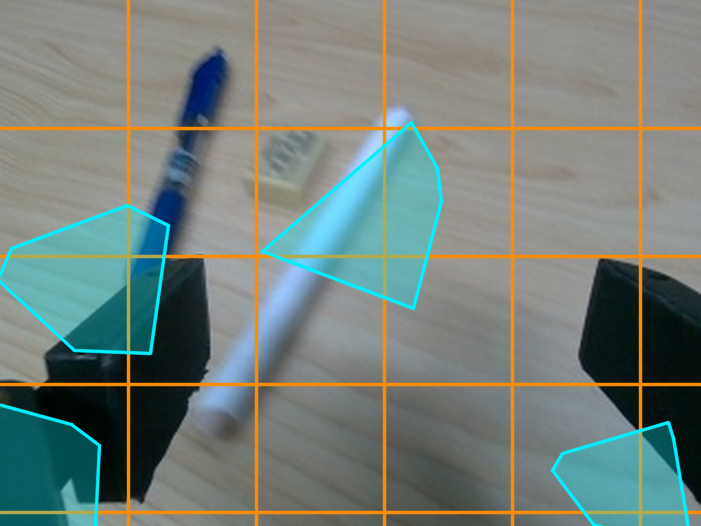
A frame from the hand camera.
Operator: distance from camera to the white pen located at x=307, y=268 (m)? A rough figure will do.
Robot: 0.16
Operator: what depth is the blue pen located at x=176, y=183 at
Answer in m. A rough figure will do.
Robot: 0.18
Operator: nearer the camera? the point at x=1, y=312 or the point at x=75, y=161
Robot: point at x=1, y=312
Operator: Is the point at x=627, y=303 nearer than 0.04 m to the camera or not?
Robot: No.
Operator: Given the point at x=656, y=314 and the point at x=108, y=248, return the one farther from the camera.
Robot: point at x=108, y=248
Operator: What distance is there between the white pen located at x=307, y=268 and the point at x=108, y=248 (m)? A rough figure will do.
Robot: 0.08
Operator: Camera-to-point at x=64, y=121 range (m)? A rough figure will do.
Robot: 0.22
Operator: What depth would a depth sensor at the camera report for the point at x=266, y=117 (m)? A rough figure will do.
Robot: 0.22
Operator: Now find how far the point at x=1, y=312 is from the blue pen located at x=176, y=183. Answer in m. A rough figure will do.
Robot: 0.08
